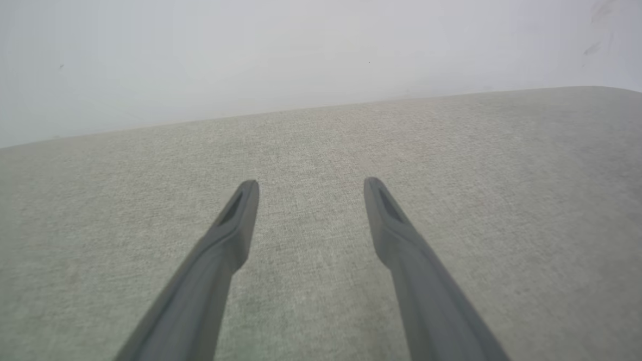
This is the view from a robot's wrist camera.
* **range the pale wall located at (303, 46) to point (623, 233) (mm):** 440
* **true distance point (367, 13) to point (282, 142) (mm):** 322
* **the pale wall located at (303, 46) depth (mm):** 435
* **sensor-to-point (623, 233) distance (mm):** 150
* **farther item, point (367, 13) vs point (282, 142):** point (367, 13)
